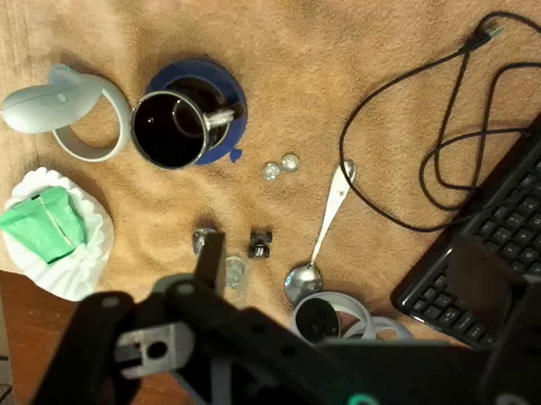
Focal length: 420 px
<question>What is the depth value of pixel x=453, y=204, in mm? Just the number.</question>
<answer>445</answer>
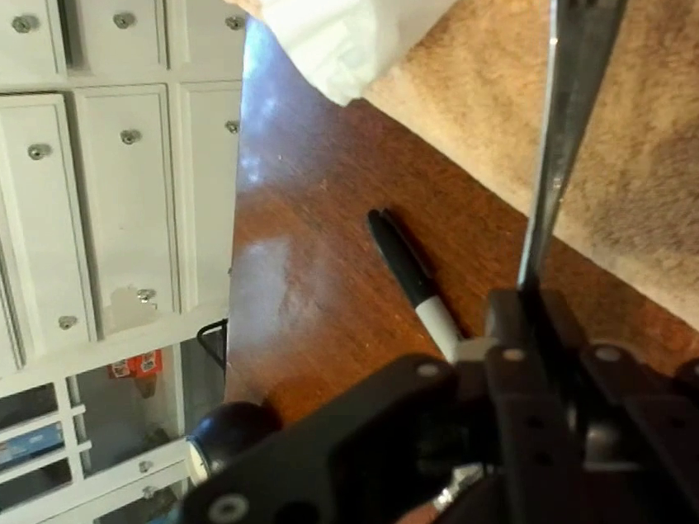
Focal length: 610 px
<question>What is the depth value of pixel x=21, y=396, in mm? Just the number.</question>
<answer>1708</answer>
